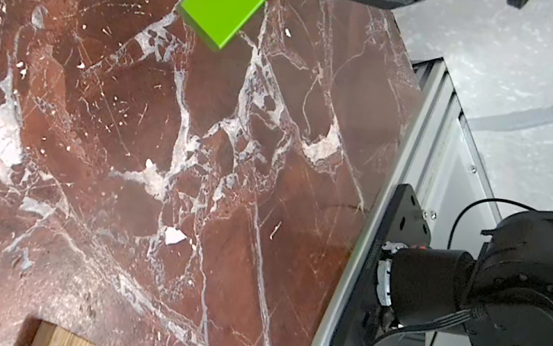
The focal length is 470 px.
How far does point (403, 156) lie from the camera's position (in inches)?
21.64

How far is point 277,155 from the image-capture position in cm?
36.8

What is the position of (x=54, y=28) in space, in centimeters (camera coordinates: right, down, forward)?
(-11.2, -7.0, 21.6)

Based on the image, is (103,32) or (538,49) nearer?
(103,32)

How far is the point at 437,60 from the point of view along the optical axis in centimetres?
68.1

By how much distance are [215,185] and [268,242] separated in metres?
0.065

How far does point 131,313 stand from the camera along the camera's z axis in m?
0.245

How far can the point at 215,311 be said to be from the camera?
29.9cm

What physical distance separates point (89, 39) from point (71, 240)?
10.2cm

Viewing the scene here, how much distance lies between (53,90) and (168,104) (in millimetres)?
80

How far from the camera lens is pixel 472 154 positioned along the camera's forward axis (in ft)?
2.390

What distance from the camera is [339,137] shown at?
1.475ft

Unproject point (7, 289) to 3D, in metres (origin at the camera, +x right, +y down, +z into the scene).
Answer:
(-0.119, 0.050, 0.189)

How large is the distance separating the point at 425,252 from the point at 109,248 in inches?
11.66

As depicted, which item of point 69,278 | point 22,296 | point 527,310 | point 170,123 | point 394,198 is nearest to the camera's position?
point 22,296

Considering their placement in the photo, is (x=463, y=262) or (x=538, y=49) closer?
(x=463, y=262)

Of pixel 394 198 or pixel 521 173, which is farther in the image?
pixel 521 173

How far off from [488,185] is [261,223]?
513 millimetres

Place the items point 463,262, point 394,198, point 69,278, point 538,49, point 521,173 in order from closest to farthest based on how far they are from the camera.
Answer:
point 69,278
point 463,262
point 394,198
point 538,49
point 521,173

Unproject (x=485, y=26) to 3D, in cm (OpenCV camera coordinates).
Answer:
(23.2, -16.4, 64.0)

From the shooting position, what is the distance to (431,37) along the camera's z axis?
26.31 inches

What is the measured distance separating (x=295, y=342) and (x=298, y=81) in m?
0.188

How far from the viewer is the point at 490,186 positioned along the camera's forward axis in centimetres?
77.4
